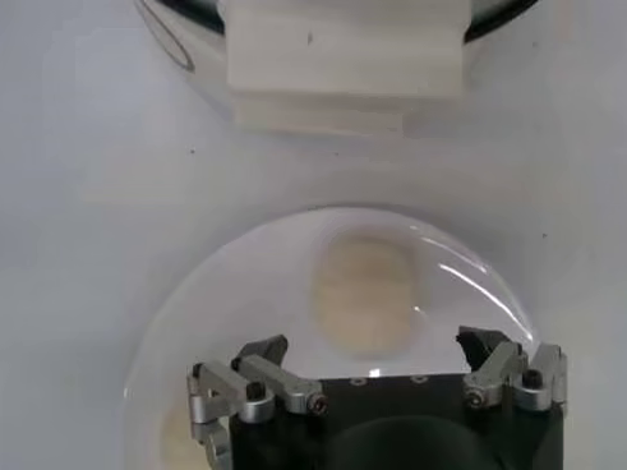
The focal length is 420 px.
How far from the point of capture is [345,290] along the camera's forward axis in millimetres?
331

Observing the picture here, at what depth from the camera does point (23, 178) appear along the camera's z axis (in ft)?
1.066

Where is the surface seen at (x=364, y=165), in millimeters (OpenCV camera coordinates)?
(42, -57, 344)

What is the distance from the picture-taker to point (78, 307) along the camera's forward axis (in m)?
0.320

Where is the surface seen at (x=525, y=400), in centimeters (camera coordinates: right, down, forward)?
(7.5, 5.8, 14.0)

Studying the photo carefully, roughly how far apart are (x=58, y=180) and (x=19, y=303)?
0.092 meters

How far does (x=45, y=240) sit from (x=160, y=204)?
8.4cm

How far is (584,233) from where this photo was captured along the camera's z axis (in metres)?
0.354

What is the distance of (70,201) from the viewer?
326 mm

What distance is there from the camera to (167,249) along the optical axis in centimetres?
32.8

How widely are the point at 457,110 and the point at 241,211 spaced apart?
201mm

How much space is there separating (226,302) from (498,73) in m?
0.302

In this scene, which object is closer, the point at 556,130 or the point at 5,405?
the point at 5,405

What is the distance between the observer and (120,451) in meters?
0.315

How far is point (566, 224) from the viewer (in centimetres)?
35.3

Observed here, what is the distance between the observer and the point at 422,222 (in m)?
0.341

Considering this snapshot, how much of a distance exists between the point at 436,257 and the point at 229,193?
0.173 metres

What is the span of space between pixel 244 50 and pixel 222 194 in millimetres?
146

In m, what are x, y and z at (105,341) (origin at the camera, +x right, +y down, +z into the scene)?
(-0.151, 0.078, 0.320)
